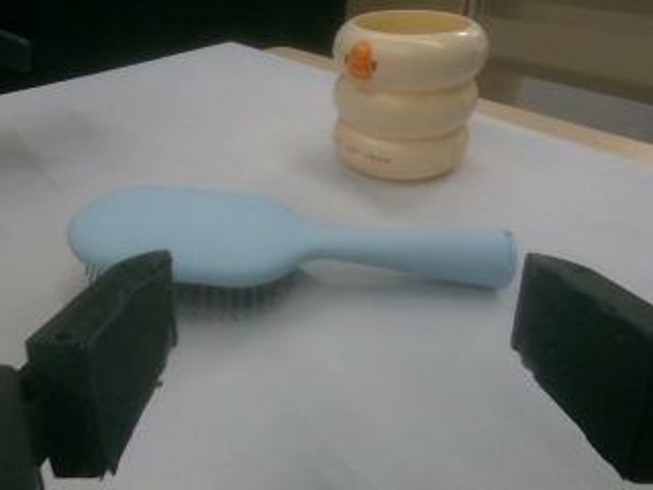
Operator: Of the two, pixel x=270, y=450 and pixel x=96, y=148, which is closest to the camera? Answer in JSON.
Robot: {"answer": "pixel x=270, y=450"}
Operator: Is pixel x=505, y=35 more remote from the camera than pixel x=421, y=433? Answer in JSON.
Robot: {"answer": true}
Operator: What is the depth value of pixel x=427, y=309? Use m. Answer in JSON.
Robot: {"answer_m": 0.230}
Operator: What depth would a depth sensor at the camera report for pixel x=372, y=160? Use m. Answer in JSON.
Robot: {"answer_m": 0.316}
Operator: Range to pixel x=82, y=411? Use m. Answer in JSON.
Robot: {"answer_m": 0.062}
